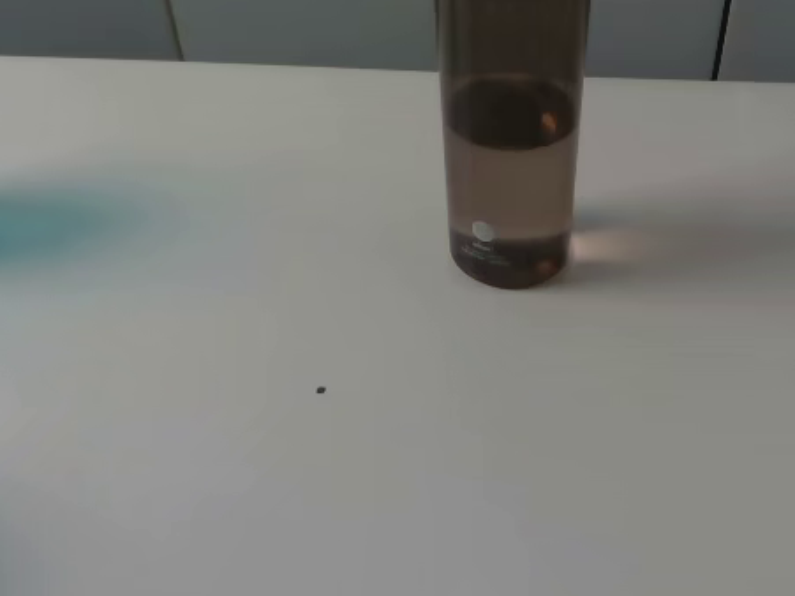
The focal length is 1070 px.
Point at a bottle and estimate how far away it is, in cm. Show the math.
Position in the image: (513, 152)
Edge pixels: (443, 122), (577, 122)
Apparent span = 577 - 443 = 134 px
True span ≈ 5.9 cm
Depth = focal length × true span / apparent span = 1070 × 5.9 / 134 = 47.1 cm
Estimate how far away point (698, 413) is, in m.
0.47
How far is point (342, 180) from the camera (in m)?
0.60
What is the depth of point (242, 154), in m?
0.62
